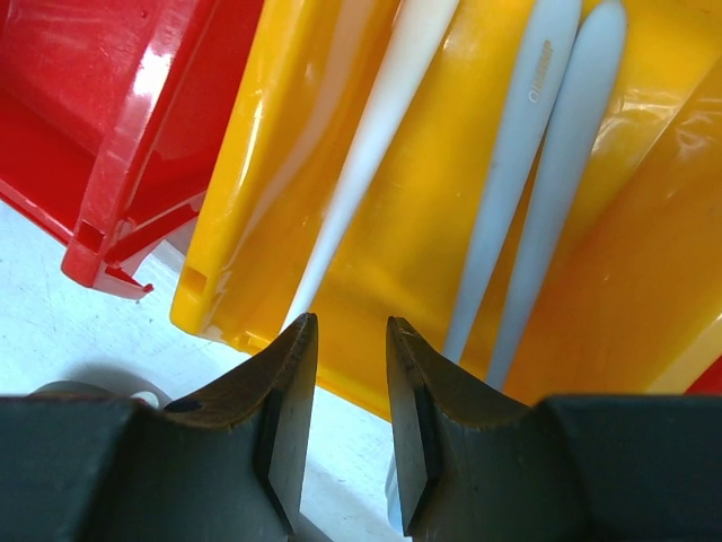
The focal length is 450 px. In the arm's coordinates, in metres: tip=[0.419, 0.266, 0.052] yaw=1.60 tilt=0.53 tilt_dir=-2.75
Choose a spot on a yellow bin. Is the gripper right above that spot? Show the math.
Yellow bin: pixel (417, 261)
Spot straight below the gripper: (370, 280)
Gap right in the image ≈ 0.019 m
Gap up in the image ≈ 0.009 m
Image right, in the arm's axes = (cos(yaw), sin(yaw)) = (cos(1.60), sin(1.60)) = (-0.029, 1.000)
Image up, in the arm's axes = (-sin(yaw), cos(yaw)) = (-1.000, -0.029)
Move = gap right · image right + gap up · image up = 0.019 · (-0.029, 1.000) + 0.009 · (-1.000, -0.029) = (-0.010, 0.019) m
New position = tip + move = (0.419, 0.266) + (-0.010, 0.019) = (0.409, 0.285) m
Length of the move = √((-0.010)² + 0.019²) = 0.021 m
Lined up (within 0.02 m)? 0.021 ≥ 0.02, so no
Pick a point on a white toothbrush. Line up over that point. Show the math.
White toothbrush: pixel (372, 124)
Spot straight below the gripper: (370, 280)
Gap right in the image ≈ 0.006 m
Gap up in the image ≈ 0.064 m
Image right, in the arm's axes = (cos(yaw), sin(yaw)) = (cos(1.60), sin(1.60)) = (-0.029, 1.000)
Image up, in the arm's axes = (-sin(yaw), cos(yaw)) = (-1.000, -0.029)
Move = gap right · image right + gap up · image up = 0.006 · (-0.029, 1.000) + 0.064 · (-1.000, -0.029) = (-0.064, 0.004) m
New position = tip + move = (0.419, 0.266) + (-0.064, 0.004) = (0.355, 0.270) m
Length of the move = √((-0.064)² + 0.004²) = 0.064 m
Lined up already (within 0.02 m)? 0.064 ≥ 0.02, so no
